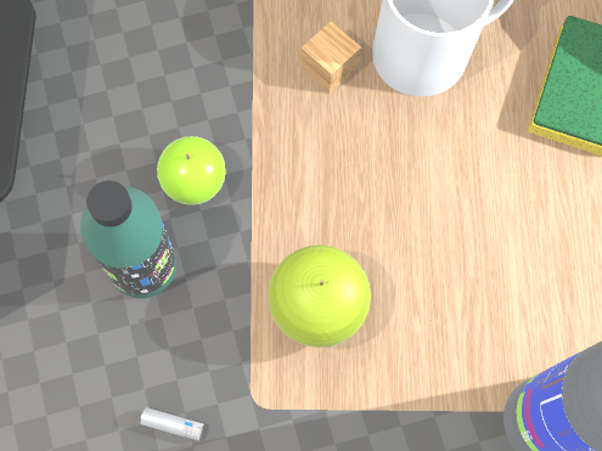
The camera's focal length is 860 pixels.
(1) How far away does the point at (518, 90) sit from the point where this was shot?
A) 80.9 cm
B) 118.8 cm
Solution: A
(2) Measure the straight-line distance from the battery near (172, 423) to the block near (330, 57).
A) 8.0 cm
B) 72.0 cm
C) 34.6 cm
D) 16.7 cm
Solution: C
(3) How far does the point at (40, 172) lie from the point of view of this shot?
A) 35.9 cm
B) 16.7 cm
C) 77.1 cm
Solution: C
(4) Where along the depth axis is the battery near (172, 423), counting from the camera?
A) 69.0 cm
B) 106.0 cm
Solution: A
